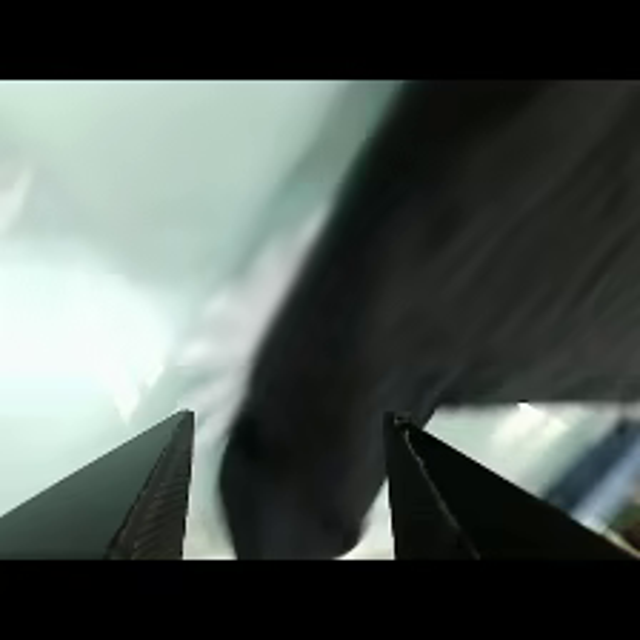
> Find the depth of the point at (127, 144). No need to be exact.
16 cm
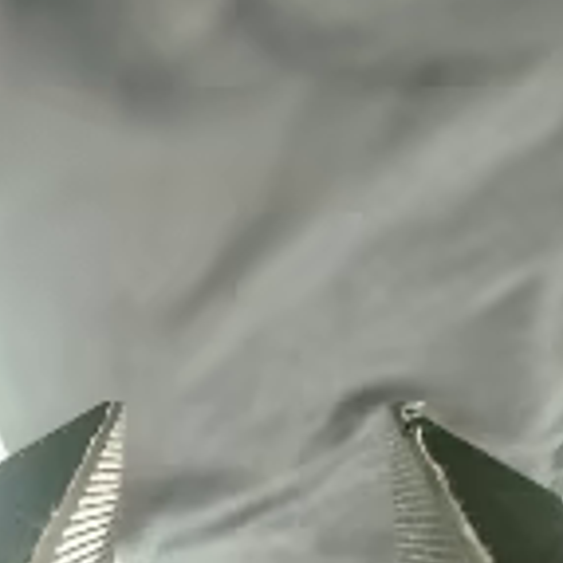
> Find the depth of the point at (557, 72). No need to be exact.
24 cm
